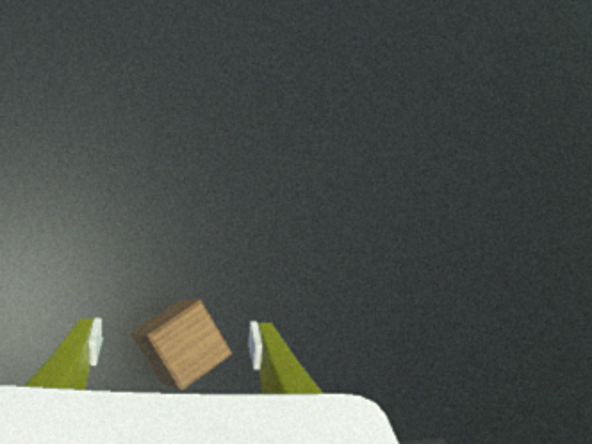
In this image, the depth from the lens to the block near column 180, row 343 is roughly 24.1cm.
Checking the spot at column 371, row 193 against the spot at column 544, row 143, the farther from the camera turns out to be the spot at column 544, row 143.
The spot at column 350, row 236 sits 32.9cm from the camera.
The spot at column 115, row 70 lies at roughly 27.0cm from the camera.
